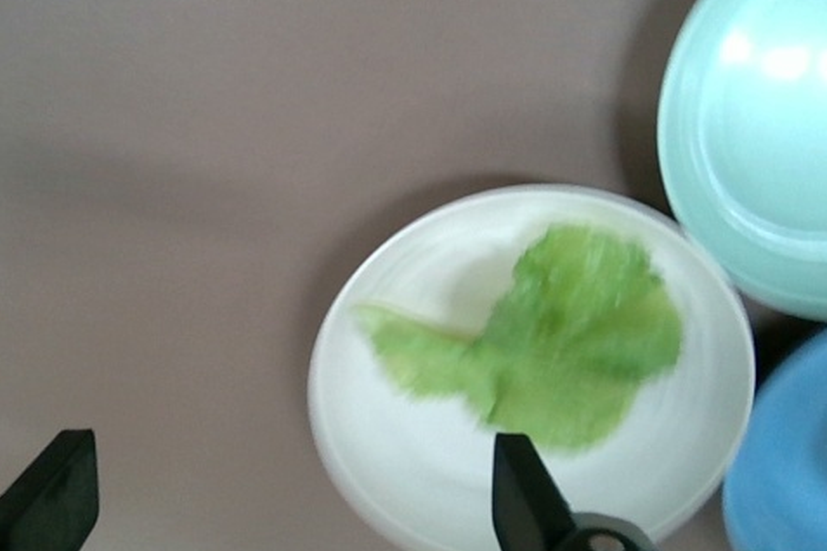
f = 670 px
(1) Tell me the along-axis distance from the gripper's tips to the lettuce seen at <557, 333>. I need it in inches. Format: JSON
Solution: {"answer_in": 7.4}
(2) distance camera the beige plate seen at <408, 446>
I need it in inches. Format: JSON
Solution: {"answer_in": 15.1}
(3) Could you tell me how far to the left or right the beige plate seen at <408, 446> is from the fingers? I need it in inches. Format: JSON Count left as positive.
Solution: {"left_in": -2.0}
